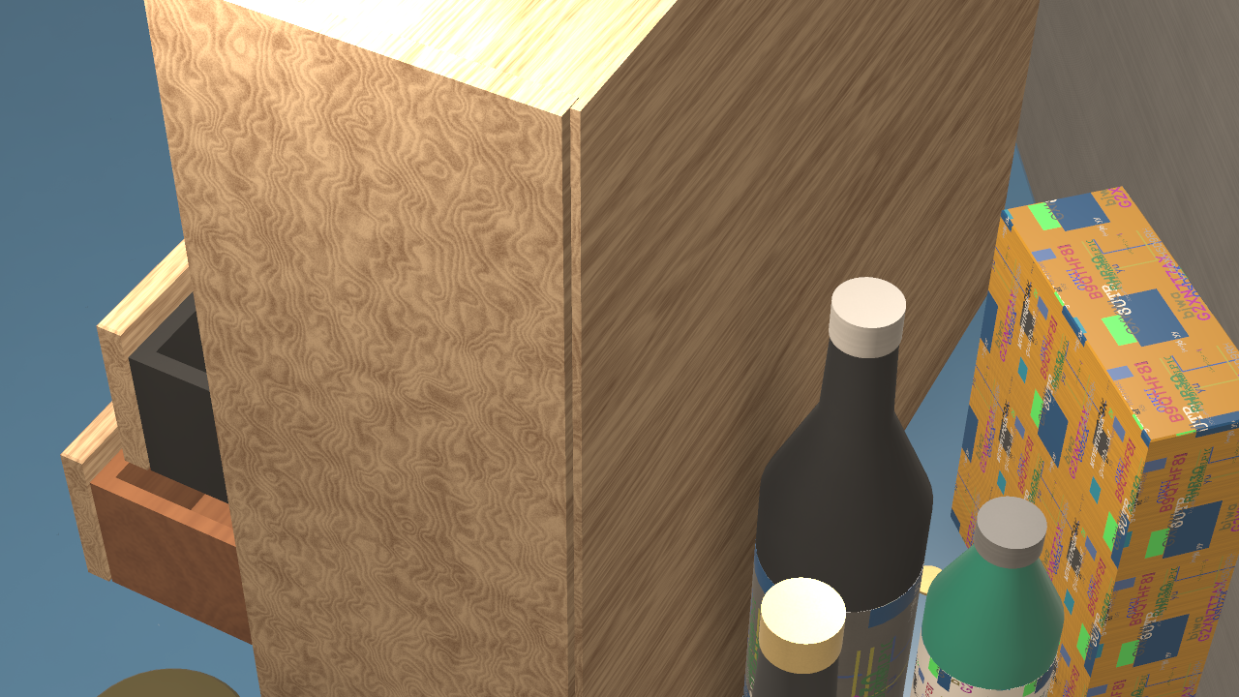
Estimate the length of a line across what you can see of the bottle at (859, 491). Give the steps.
Real size: about 7.4 cm
Endpoints: (761, 483), (932, 497)
Size in the image = sqrt((932 - 761)^2 + (497 - 483)^2) = 172 px
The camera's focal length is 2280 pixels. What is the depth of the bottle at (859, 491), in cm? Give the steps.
Depth = focal length * real size / size in the image = 2280 * 7.4 / 172 = 98.1 cm
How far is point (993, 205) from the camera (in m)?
1.29
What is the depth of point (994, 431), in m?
1.15
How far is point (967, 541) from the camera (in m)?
1.22
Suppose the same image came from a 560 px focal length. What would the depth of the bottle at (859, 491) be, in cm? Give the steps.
Depth = focal length * real size / size in the image = 560 * 7.4 / 172 = 24.1 cm
